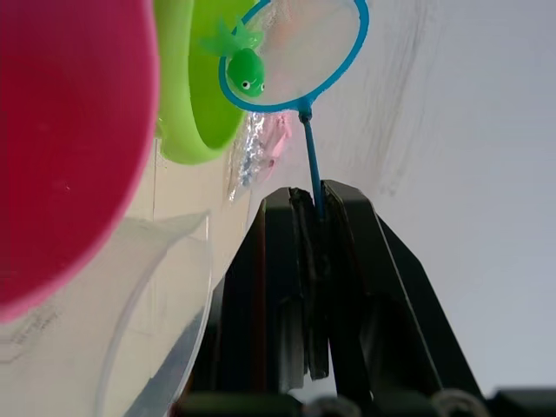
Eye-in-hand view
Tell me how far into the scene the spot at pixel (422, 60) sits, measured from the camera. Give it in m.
That's 0.64m.

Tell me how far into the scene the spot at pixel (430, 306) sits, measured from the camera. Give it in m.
That's 0.06m.

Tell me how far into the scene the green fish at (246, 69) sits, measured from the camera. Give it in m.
That's 0.17m.

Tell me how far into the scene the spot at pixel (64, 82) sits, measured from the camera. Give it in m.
That's 0.12m.

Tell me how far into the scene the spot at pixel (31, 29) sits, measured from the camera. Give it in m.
That's 0.13m.

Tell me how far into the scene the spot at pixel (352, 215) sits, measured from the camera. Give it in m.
That's 0.07m.

